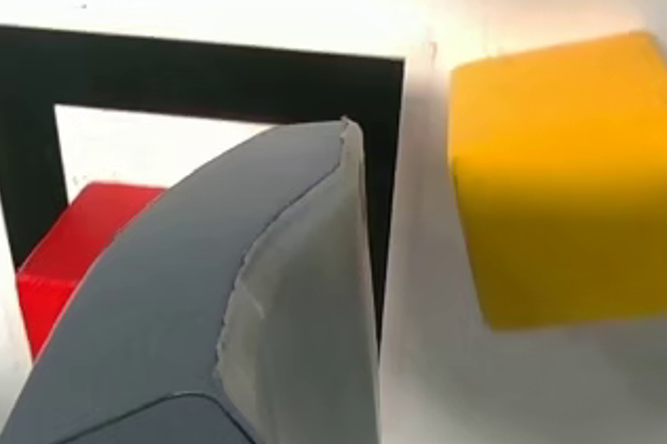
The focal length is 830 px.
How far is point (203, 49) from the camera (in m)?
0.178
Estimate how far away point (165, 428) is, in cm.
7.2
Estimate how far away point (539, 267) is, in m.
0.148
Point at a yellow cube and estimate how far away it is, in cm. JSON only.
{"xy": [575, 163], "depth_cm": 13.8}
